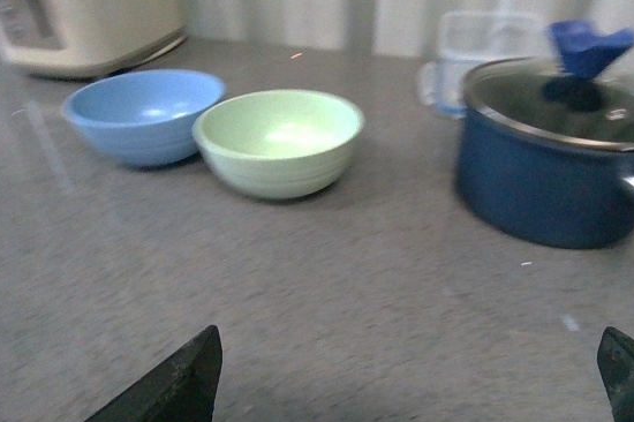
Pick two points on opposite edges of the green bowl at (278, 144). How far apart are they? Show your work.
Real span ≈ 12.2 cm
Edges: (197, 144), (355, 144)
Span in pixels = 355 - 197 = 158 px
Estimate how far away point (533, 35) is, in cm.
66.6
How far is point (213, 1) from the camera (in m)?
0.735
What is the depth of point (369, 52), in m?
0.738
